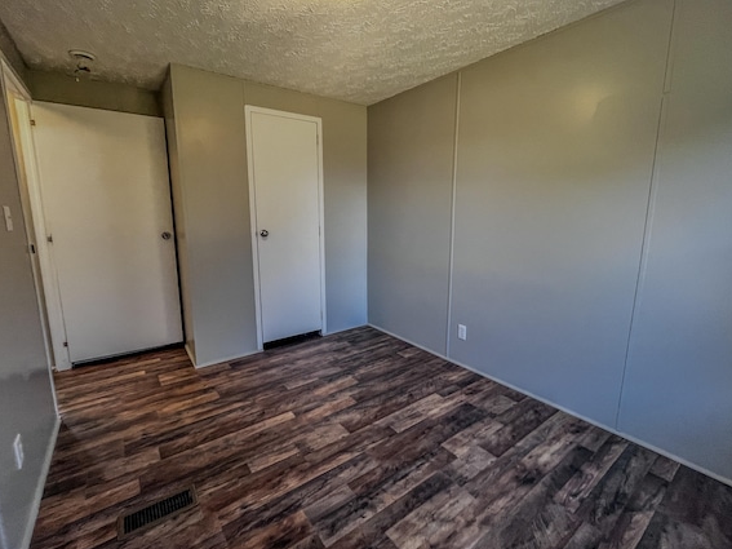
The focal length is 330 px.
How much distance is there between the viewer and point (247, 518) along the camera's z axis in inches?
58.3

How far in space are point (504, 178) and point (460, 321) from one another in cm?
119

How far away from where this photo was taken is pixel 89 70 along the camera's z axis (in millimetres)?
2474

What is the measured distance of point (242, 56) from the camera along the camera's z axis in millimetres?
2295

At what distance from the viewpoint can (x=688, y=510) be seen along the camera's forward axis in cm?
153

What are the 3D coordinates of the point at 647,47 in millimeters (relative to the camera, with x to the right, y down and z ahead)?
(1429, -1156, 1687)

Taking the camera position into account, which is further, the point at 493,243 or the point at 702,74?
the point at 493,243

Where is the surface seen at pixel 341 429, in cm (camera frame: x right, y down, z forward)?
(-15, 95, 208)

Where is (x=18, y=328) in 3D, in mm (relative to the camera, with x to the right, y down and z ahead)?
(-1618, 251, 1550)

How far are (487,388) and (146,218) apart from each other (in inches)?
126

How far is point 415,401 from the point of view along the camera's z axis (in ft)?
7.80

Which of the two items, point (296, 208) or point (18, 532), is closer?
point (18, 532)

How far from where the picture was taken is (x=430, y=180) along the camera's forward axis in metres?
2.91

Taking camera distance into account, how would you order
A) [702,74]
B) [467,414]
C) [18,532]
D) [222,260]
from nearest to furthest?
[18,532]
[702,74]
[467,414]
[222,260]

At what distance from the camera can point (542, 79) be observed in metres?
2.09

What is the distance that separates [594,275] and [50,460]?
3218mm

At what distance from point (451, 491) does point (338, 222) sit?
255cm

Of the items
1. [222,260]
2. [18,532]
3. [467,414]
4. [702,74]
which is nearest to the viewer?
[18,532]

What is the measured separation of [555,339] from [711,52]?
165 cm

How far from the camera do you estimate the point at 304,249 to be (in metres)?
3.30

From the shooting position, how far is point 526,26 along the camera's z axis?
1.95 meters

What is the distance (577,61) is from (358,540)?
8.88 feet

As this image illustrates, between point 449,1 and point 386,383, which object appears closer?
point 449,1
